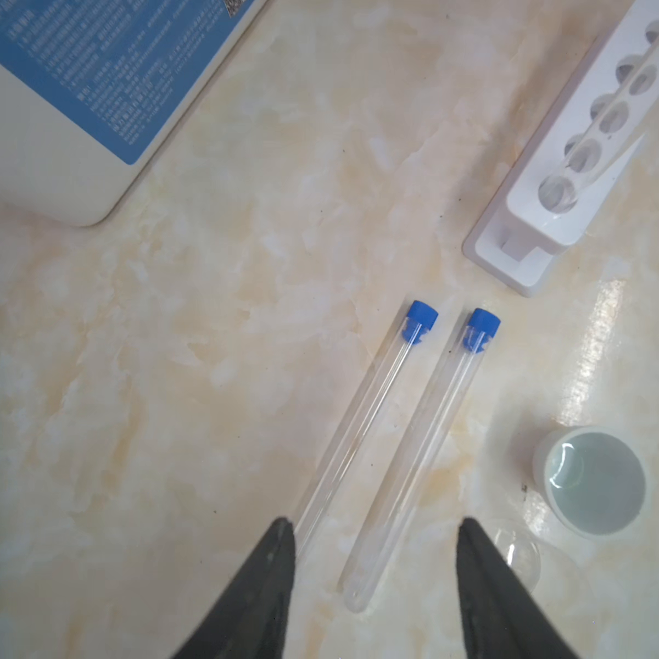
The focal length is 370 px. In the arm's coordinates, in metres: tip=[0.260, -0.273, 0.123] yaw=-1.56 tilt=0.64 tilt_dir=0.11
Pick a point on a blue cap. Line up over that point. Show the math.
Blue cap: at (420, 312)
Spot straight below the gripper: (383, 463)
Error right in the picture ≈ 0.022 m
Error up in the picture ≈ 0.076 m
Picture right, in the arm's axes = (cos(yaw), sin(yaw)) = (cos(-1.56), sin(-1.56)) = (0.011, -1.000)
Picture up, in the arm's axes = (-sin(yaw), cos(yaw)) = (1.000, 0.011)
Move = error right · picture right + error up · picture up = 0.022 · (0.011, -1.000) + 0.076 · (1.000, 0.011) = (0.076, -0.021) m
Target = tip + move = (0.260, -0.273) + (0.076, -0.021) = (0.336, -0.294) m
Length of the move = √(0.076² + (-0.021)²) = 0.079 m
Lined up already (within 0.02 m)? 0.079 ≥ 0.02, so no
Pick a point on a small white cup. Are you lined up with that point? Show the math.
Small white cup: at (589, 472)
Spot straight below the gripper: (383, 463)
Error right in the picture ≈ 0.101 m
Error up in the picture ≈ -0.001 m
Picture right, in the arm's axes = (cos(yaw), sin(yaw)) = (cos(-1.56), sin(-1.56)) = (0.011, -1.000)
Picture up, in the arm's axes = (-sin(yaw), cos(yaw)) = (1.000, 0.011)
Move = error right · picture right + error up · picture up = 0.101 · (0.011, -1.000) + (-0.001) · (1.000, 0.011) = (0.000, -0.101) m
Target = tip + move = (0.260, -0.273) + (0.000, -0.101) = (0.260, -0.374) m
Length of the move = √(0.000² + (-0.101)²) = 0.101 m
Lined up (within 0.02 m)? 0.101 ≥ 0.02, so no
